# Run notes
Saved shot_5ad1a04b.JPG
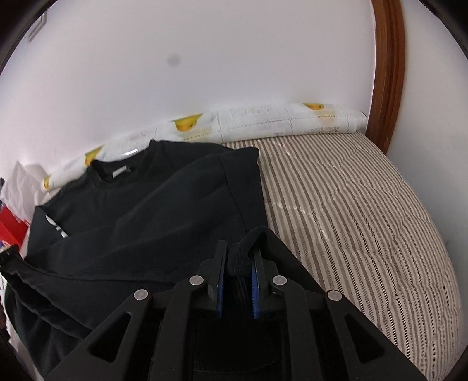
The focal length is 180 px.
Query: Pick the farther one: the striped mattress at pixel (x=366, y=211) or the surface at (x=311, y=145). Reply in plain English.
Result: Given the striped mattress at pixel (x=366, y=211) and the surface at (x=311, y=145), the farther one from the lens is the surface at (x=311, y=145).
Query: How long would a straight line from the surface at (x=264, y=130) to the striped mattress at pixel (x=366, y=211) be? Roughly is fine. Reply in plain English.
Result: Taking depth into account, the surface at (x=264, y=130) and the striped mattress at pixel (x=366, y=211) are 21 cm apart.
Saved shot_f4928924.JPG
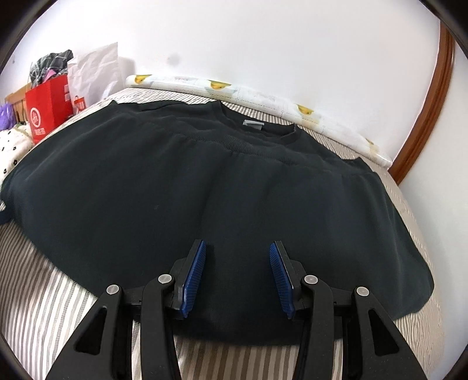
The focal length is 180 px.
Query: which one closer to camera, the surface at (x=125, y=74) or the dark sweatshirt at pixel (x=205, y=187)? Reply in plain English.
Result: The nearer to the camera, of the surface at (x=125, y=74) and the dark sweatshirt at pixel (x=205, y=187), is the dark sweatshirt at pixel (x=205, y=187).
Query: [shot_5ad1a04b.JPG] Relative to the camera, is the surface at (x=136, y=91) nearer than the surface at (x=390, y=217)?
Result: No
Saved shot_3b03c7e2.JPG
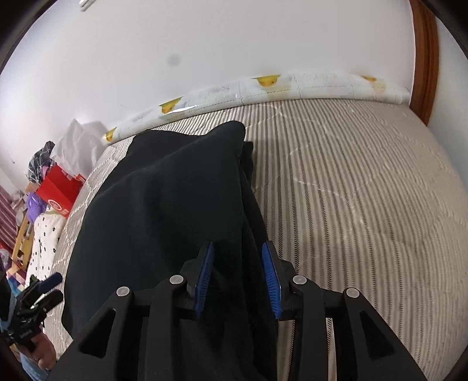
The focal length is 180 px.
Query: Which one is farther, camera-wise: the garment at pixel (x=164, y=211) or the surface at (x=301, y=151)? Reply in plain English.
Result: In terms of distance to the camera, between the garment at pixel (x=164, y=211) and the surface at (x=301, y=151) the larger belongs to the surface at (x=301, y=151).
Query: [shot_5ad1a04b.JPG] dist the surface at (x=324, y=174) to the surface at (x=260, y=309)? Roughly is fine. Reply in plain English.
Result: As the crow flies, the surface at (x=324, y=174) to the surface at (x=260, y=309) is 23 cm.
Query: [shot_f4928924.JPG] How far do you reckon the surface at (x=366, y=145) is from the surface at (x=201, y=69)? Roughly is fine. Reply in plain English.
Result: Taking depth into account, the surface at (x=366, y=145) and the surface at (x=201, y=69) are 56 cm apart.
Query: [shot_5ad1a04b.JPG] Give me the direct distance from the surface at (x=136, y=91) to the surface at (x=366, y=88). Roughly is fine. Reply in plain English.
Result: As the crow flies, the surface at (x=136, y=91) to the surface at (x=366, y=88) is 51 cm.
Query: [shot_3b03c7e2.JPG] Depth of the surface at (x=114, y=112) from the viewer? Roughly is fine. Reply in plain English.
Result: From where the picture was taken, the surface at (x=114, y=112) is about 44 cm away.
